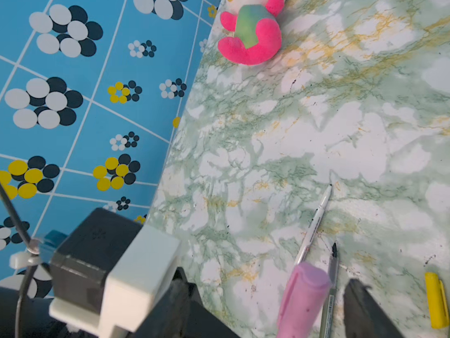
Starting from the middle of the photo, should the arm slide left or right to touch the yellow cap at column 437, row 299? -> right
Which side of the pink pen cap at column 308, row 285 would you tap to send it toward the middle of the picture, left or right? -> right
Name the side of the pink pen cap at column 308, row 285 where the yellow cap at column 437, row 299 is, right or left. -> right
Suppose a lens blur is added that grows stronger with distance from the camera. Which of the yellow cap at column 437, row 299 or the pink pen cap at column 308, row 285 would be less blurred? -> the pink pen cap
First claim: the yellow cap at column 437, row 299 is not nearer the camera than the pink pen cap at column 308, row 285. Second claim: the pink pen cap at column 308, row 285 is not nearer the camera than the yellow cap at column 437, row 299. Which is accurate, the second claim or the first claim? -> the first claim
